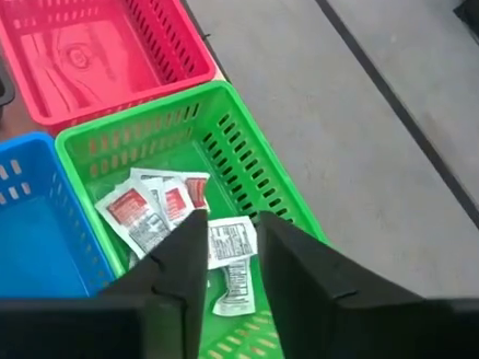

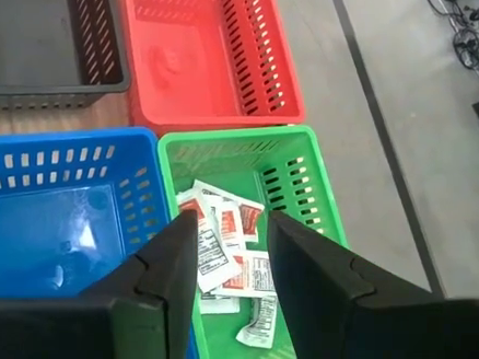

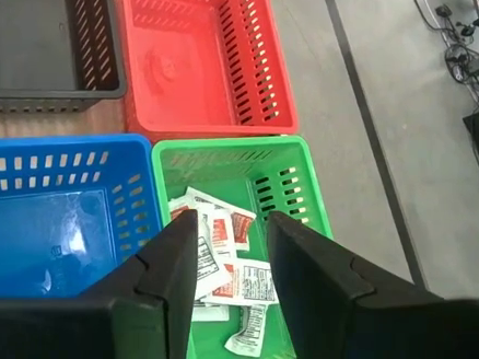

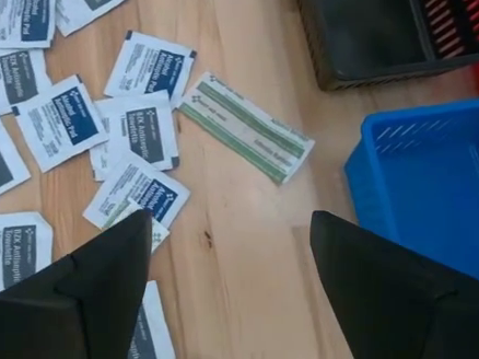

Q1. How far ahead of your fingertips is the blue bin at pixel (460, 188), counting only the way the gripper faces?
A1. 0.112 m

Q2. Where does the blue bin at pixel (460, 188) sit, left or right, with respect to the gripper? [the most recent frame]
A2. right

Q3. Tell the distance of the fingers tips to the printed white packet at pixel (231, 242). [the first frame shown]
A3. 0.128 m

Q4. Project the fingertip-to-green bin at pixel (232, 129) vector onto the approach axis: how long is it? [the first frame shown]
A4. 0.131 m

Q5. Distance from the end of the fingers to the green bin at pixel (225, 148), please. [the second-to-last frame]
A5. 0.107 m

